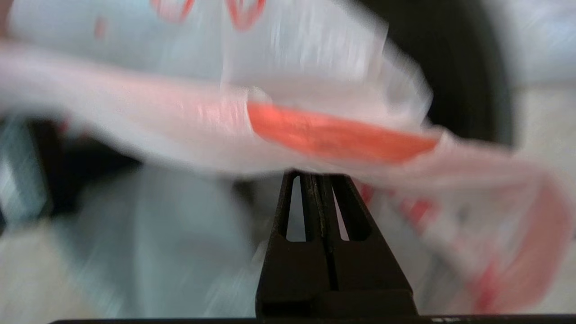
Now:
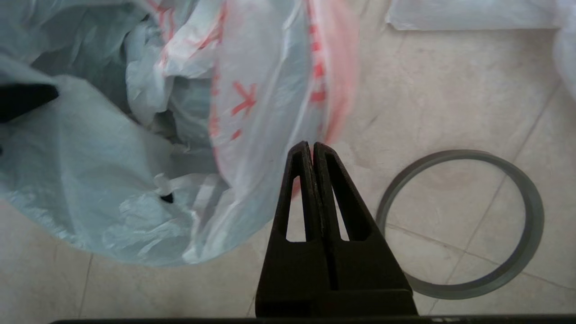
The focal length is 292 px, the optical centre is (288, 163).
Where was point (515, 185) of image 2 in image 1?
out of view
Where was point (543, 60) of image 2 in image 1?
out of view
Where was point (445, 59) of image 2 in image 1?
[530, 117]
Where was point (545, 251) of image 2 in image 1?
out of view
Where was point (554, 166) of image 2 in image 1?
out of view
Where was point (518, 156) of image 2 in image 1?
out of view
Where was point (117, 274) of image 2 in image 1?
out of view
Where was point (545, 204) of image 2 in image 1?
out of view
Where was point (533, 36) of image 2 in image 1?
out of view
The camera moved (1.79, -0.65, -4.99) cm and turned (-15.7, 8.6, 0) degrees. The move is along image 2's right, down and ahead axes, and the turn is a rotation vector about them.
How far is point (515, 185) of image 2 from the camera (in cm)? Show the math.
In image 1: out of view, so can't triangulate
Estimated depth ≈ 45.0 cm
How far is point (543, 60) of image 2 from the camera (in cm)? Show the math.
In image 1: out of view, so can't triangulate
Estimated depth ≈ 41.0 cm
